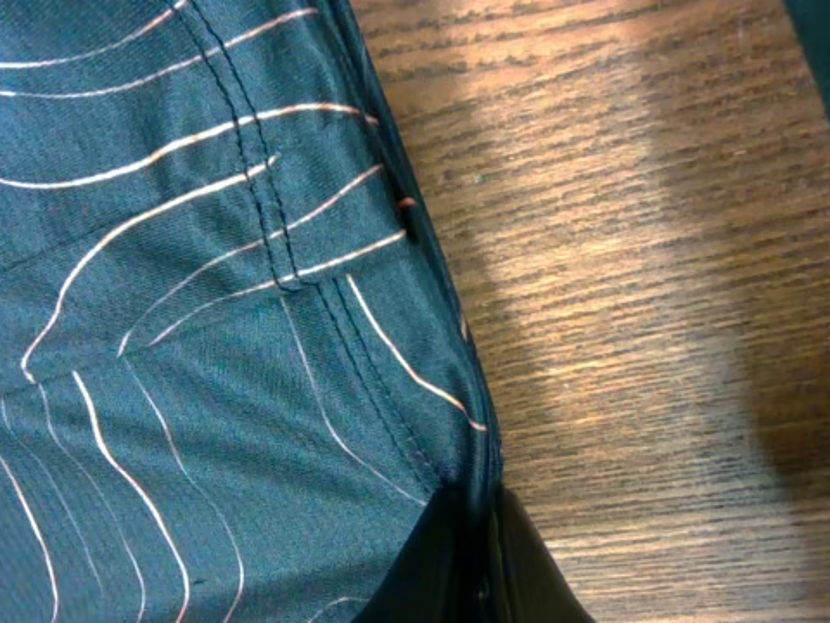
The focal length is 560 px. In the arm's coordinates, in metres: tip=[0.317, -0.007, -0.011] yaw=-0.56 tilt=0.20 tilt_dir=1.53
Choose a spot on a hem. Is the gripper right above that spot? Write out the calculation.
Hem: pixel (422, 416)
Spot straight below the gripper: (471, 502)
Gap right in the picture ≈ -0.009 m
Gap up in the picture ≈ 0.016 m
Picture right, in the arm's axes = (cos(yaw), sin(yaw)) = (cos(-0.56), sin(-0.56)) = (0.847, -0.531)
Picture up, in the arm's axes = (-sin(yaw), cos(yaw)) = (0.531, 0.847)
Move = gap right × picture right + gap up × picture up = -0.009 × (0.847, -0.531) + 0.016 × (0.531, 0.847) = (0.001, 0.018) m
New position = tip + move = (0.317, -0.007) + (0.001, 0.018) = (0.318, 0.011) m
Distance to move = √(0.001² + 0.018²) = 0.018 m
Lined up (within 0.02 m)? 0.018 < 0.02, so yes
